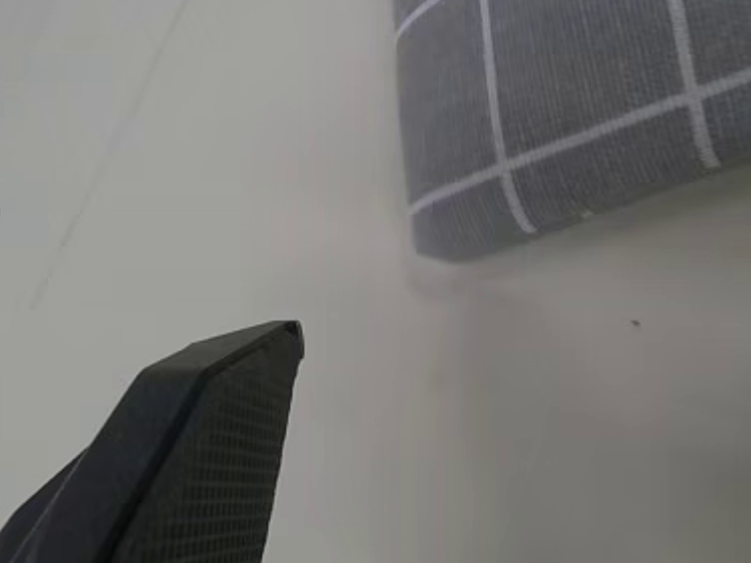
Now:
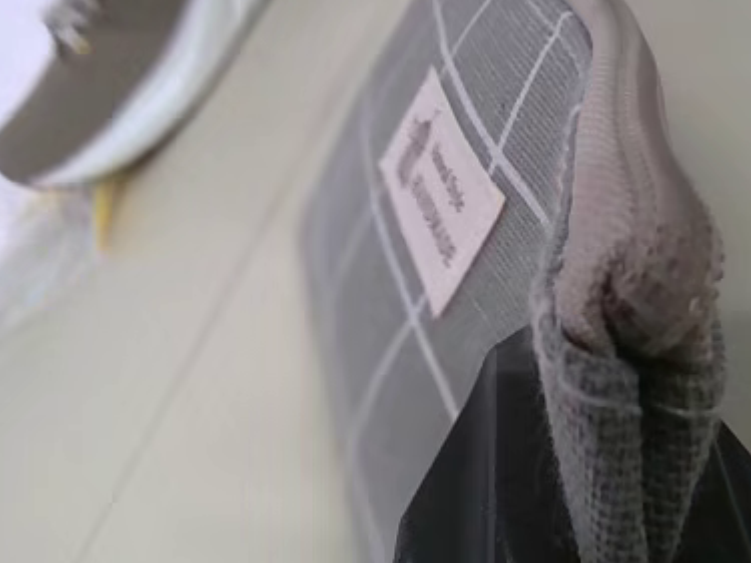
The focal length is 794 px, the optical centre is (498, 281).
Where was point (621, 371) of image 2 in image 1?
moved
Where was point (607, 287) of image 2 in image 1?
moved
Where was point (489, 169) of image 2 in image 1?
out of view
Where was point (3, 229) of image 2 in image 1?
out of view
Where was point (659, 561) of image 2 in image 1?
on the gripper
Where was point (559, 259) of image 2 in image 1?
moved
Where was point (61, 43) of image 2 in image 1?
out of view
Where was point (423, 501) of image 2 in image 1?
on the gripper
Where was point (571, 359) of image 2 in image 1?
moved
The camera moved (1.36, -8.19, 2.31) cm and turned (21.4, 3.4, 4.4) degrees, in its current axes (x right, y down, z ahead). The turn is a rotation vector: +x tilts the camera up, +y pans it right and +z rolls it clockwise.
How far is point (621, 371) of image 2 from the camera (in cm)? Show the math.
In image 1: it moved, so can't triangulate
Depth by eye ~ 6.0 cm
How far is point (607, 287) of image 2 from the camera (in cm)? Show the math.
In image 1: it moved, so can't triangulate
Depth by eye ~ 6.0 cm
